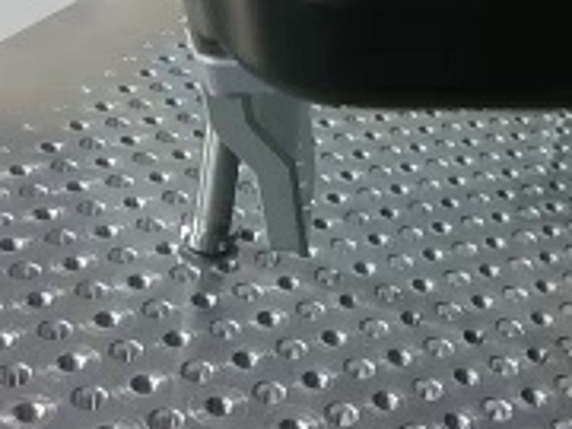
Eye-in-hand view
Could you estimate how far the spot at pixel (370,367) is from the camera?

In this image, the depth of the spot at pixel (370,367) is roughly 27.4 cm.

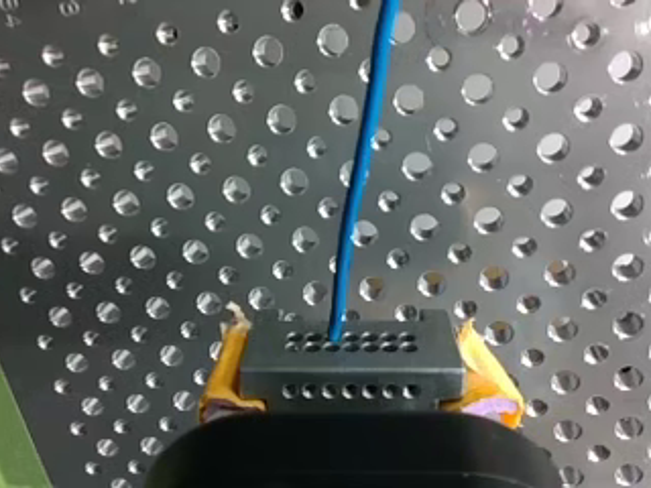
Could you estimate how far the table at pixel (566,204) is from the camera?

In this image, the depth of the table at pixel (566,204) is roughly 18.6 cm.

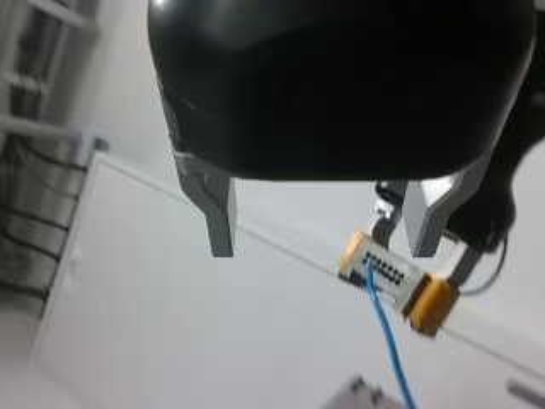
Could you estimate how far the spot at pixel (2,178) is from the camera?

In this image, the depth of the spot at pixel (2,178) is roughly 181.1 cm.

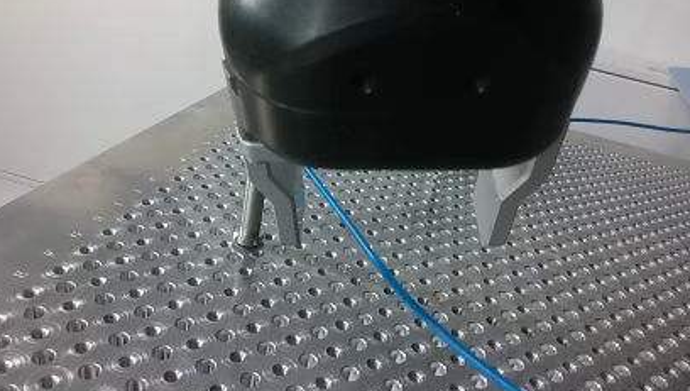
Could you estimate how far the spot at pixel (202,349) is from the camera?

In this image, the depth of the spot at pixel (202,349) is roughly 22.8 cm.

